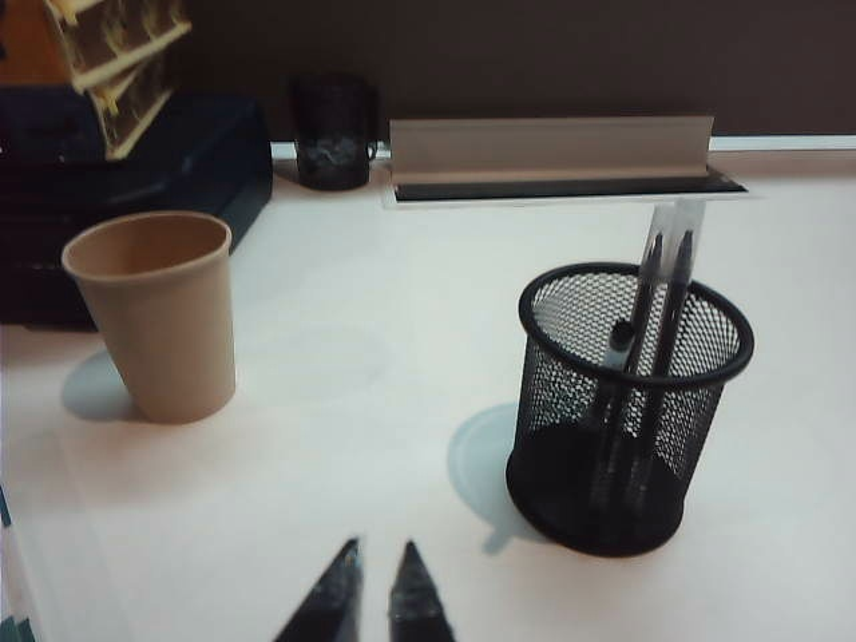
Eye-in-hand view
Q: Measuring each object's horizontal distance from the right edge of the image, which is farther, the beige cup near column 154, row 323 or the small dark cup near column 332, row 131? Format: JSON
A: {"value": "the beige cup"}
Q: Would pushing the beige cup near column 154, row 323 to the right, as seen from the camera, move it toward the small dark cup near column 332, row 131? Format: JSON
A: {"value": "yes"}
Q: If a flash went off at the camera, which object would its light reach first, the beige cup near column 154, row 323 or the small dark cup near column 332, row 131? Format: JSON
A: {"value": "the beige cup"}
